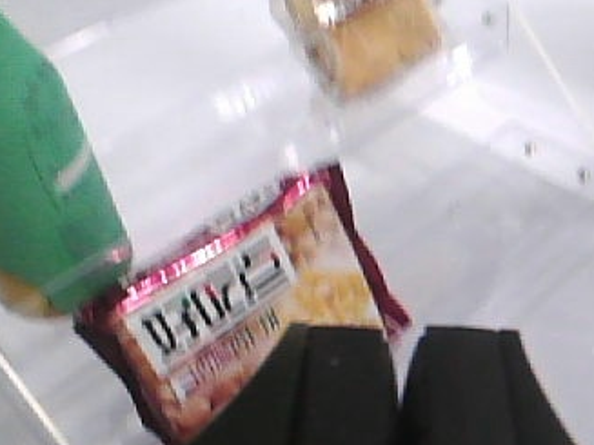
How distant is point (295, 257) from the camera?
0.431m

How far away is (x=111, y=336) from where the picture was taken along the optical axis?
1.294 feet

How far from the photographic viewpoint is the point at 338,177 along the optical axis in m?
0.443

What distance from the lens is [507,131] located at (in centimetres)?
63.1

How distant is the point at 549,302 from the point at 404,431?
0.439 m

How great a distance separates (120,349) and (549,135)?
0.358 metres

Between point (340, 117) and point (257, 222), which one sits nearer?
point (257, 222)

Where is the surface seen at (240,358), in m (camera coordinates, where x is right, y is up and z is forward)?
(-0.026, -0.064, 0.426)

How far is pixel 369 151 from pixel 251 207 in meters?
0.231

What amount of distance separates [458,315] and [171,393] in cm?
18.6

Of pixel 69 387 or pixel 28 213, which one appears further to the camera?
pixel 69 387

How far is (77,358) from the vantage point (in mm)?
552

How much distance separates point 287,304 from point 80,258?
9.6cm

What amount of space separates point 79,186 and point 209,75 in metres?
0.375

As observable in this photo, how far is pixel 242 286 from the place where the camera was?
1.371ft

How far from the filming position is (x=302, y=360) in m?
0.108

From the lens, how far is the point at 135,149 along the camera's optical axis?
26.99 inches

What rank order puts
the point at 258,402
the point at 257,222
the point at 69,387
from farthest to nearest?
the point at 69,387
the point at 257,222
the point at 258,402

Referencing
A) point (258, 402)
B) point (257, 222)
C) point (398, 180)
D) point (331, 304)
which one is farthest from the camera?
point (398, 180)

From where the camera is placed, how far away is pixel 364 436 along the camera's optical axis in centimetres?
9.3

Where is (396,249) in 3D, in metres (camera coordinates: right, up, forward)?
(0.064, -0.018, 0.566)

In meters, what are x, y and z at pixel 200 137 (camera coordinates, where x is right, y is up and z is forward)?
(-0.072, 0.064, 0.682)

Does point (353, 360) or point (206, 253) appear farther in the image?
point (206, 253)
